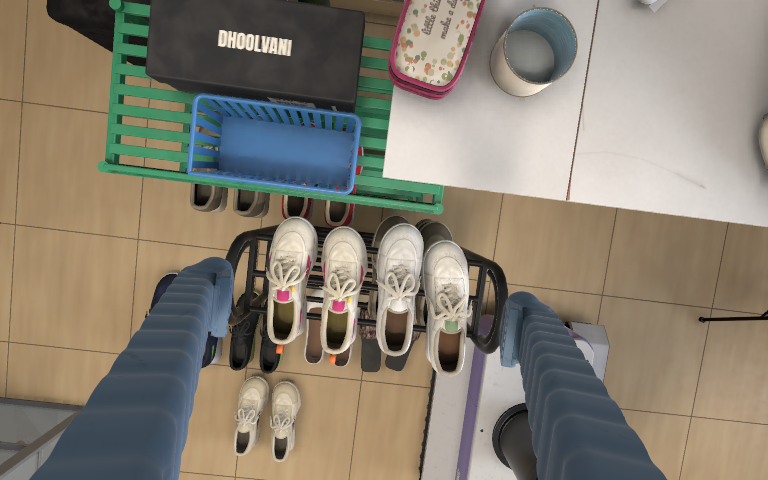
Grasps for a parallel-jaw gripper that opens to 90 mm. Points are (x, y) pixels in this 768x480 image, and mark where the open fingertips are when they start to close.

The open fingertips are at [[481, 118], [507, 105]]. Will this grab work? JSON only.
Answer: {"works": false, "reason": "misses"}

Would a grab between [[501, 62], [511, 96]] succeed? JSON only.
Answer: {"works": false, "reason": "finger_hits_object"}

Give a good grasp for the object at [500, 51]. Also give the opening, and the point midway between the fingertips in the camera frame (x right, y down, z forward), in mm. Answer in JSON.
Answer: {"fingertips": [[492, 90], [519, 68]], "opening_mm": 42, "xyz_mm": [147, -193, 504]}

